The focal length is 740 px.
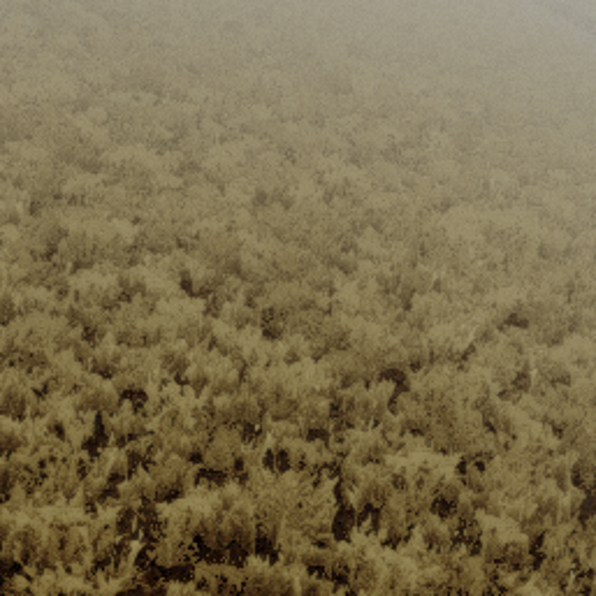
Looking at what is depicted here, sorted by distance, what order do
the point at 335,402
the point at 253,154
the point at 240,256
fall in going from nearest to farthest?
the point at 335,402
the point at 240,256
the point at 253,154

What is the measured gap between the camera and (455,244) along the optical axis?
1033cm

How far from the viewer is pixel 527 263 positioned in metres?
10.2

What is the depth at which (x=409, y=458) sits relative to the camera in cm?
638

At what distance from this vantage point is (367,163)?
42.3 feet

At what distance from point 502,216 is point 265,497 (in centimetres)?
634

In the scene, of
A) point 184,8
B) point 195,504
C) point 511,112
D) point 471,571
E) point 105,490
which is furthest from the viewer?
point 184,8

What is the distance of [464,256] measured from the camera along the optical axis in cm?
1010

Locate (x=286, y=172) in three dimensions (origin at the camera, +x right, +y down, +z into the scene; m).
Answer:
(-0.15, -1.95, 11.21)

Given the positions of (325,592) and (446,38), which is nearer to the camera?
(325,592)

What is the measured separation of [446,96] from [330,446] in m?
12.5

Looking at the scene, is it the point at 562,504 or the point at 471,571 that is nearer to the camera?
the point at 471,571

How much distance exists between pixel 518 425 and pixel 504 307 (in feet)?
7.93

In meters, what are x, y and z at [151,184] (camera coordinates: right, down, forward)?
(-2.06, -1.69, 10.83)

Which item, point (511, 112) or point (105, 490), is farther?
point (511, 112)

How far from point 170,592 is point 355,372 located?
113 inches

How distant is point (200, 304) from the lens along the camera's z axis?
26.7ft

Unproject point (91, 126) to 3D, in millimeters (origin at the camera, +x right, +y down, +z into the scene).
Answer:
(-3130, -2697, 11533)

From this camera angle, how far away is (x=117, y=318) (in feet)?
26.5

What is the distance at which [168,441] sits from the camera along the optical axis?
6.70 metres

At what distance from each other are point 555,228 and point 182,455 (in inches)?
292

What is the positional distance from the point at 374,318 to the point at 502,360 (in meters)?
1.47

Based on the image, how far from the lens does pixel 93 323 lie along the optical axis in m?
8.19
